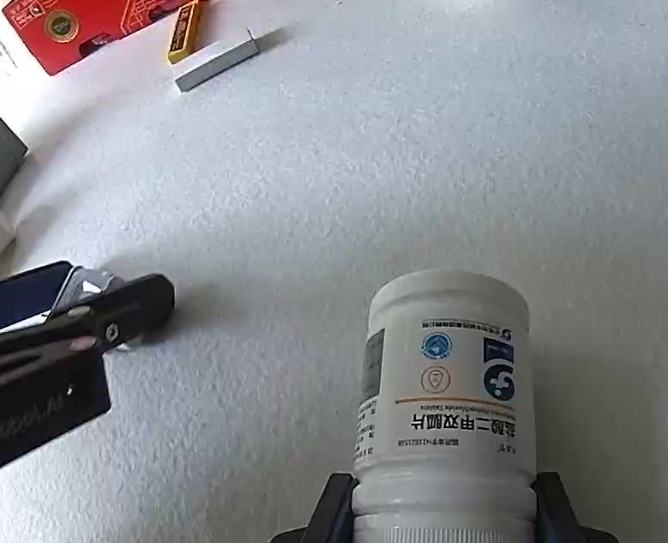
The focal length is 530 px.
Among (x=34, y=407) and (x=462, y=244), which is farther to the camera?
(x=462, y=244)

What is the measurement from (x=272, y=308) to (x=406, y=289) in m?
0.07

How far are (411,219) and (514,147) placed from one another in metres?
0.05

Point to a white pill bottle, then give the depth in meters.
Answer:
(445, 419), 0.096 meters

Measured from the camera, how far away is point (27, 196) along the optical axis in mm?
299

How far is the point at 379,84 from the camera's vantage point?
22.8 centimetres

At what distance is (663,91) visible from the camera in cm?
17.7

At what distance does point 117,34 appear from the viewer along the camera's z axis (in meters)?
0.40

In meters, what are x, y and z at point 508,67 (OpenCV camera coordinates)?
(0.071, -0.091, 0.210)

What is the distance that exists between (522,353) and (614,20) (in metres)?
0.20

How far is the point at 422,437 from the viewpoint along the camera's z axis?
0.10 m

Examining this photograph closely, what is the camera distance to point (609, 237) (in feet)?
0.48

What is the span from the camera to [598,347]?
5.11 inches

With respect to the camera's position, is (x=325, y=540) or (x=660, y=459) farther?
(x=660, y=459)

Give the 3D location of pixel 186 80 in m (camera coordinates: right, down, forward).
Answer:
(-0.088, -0.110, 0.282)

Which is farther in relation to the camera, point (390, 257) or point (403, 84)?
point (403, 84)

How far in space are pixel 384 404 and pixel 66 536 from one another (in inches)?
5.39

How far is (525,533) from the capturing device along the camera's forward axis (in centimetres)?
8.7
